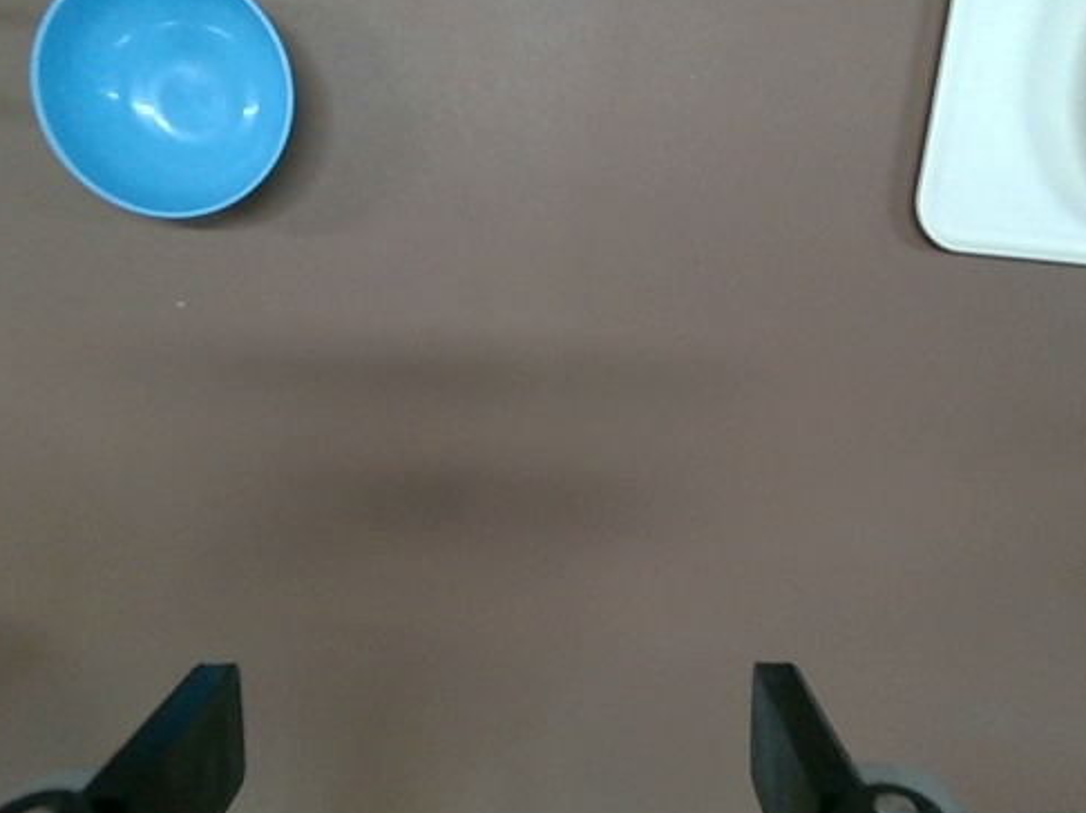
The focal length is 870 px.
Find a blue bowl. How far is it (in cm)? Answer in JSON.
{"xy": [162, 83], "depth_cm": 49.4}
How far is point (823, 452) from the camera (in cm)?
58.9
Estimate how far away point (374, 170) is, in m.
0.53
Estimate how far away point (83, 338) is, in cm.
53.2
